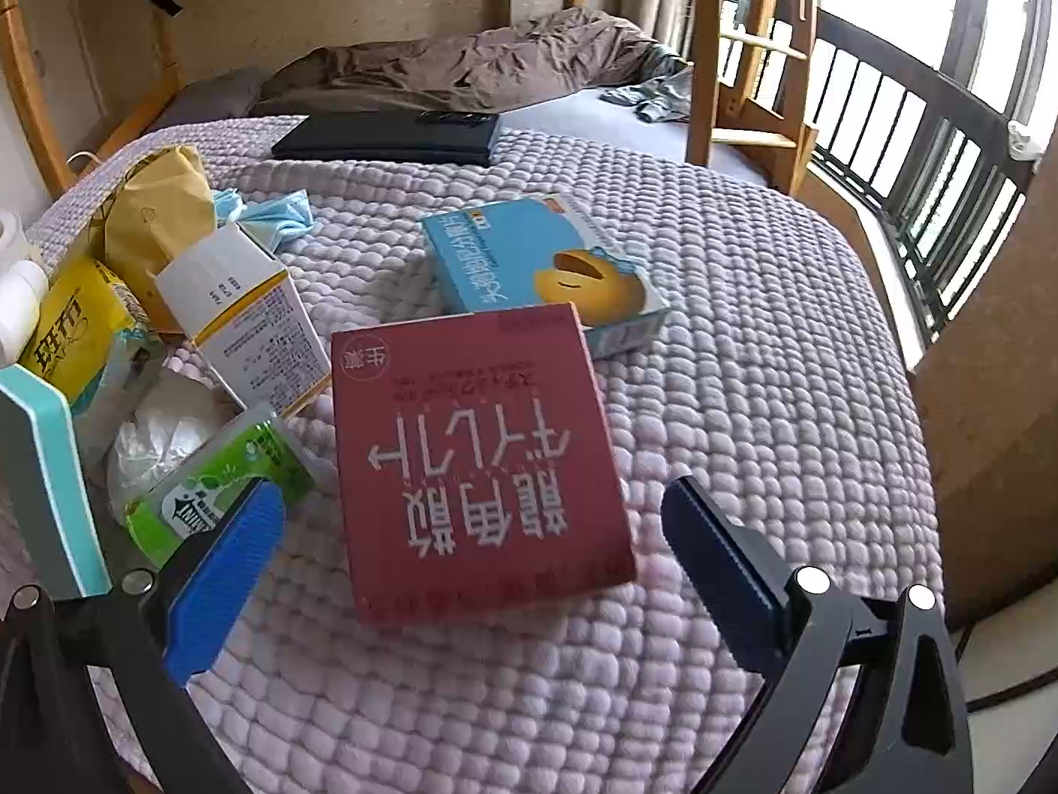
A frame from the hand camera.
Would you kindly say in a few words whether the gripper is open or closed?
It is open
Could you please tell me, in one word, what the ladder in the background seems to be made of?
Wood
Give your best guess for how wide the red box at <476, 461> is. Report lengths in inches. Number only.
3.0
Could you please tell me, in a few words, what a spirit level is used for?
Checking if surfaces are level
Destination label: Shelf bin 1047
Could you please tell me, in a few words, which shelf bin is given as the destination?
Shelf bin 1047
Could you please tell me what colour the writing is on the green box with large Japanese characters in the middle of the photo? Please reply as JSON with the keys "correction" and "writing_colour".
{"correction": "The box with large Japanese characters in the middle is red, not green.", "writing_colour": "white"}
